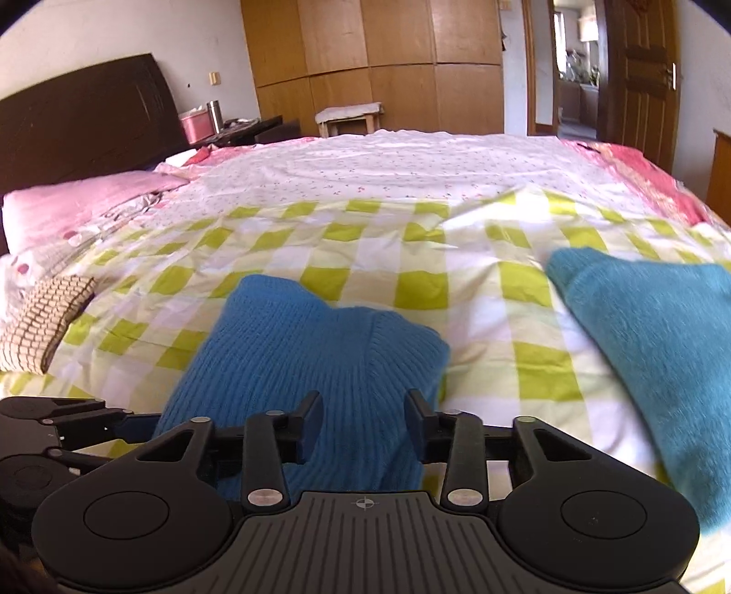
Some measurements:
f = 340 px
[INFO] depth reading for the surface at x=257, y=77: 189.7 centimeters
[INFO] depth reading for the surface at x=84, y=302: 39.1 centimeters
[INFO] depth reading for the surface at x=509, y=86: 178.7 centimeters
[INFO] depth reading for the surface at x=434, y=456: 9.3 centimeters
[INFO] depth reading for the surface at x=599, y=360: 24.1 centimeters
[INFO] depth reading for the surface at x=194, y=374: 21.0 centimeters
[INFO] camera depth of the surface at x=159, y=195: 86.6 centimeters
